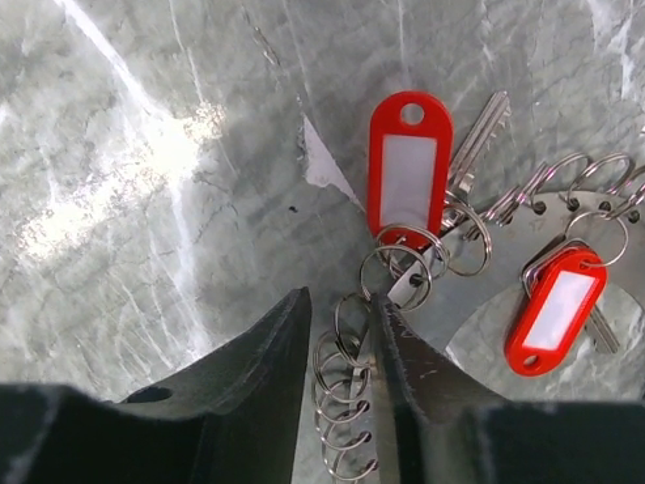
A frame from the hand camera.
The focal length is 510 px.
Is the spot at pixel (0,348) nearer to the camera than the spot at pixel (408,111), or the other way round?
the spot at pixel (408,111)
quick q: the spot at pixel (474,234) under 360 millimetres from the cam?
yes
How far is the spot at pixel (251,287) from where the picture was taken, in millimeters? Don't use digits.
one hundred fifty-seven millimetres
What's the distance to the spot at pixel (594,236) from the camera position, in millimeters? Don't use digits.
one hundred sixty-two millimetres
What's the z-distance of the spot at pixel (349,429) from the camera, in millimeters? Don't use digits.
one hundred seventy-two millimetres
From the camera, how far is the spot at pixel (644,289), in millimeters? Don't use digits.
one hundred sixty-nine millimetres
